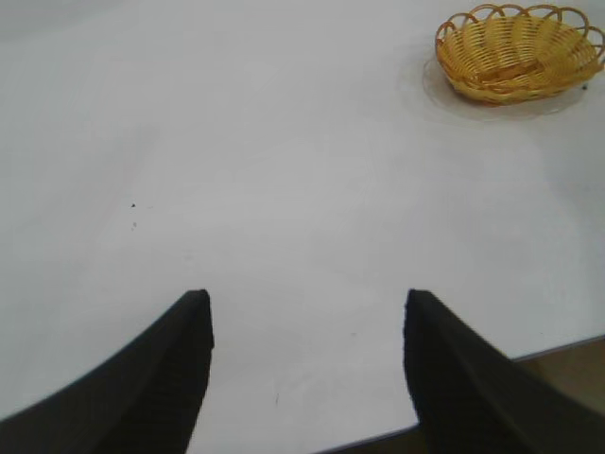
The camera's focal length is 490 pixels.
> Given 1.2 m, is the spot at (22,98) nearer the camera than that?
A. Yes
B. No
A.
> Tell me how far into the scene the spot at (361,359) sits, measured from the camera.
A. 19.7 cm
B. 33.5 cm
B.
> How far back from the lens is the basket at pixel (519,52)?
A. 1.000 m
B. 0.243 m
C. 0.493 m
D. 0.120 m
C.
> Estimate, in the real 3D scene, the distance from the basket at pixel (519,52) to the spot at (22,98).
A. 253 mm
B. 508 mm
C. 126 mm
B.
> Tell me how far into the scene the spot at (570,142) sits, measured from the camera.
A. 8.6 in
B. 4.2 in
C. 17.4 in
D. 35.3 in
C.
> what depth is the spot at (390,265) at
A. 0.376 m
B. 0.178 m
A.
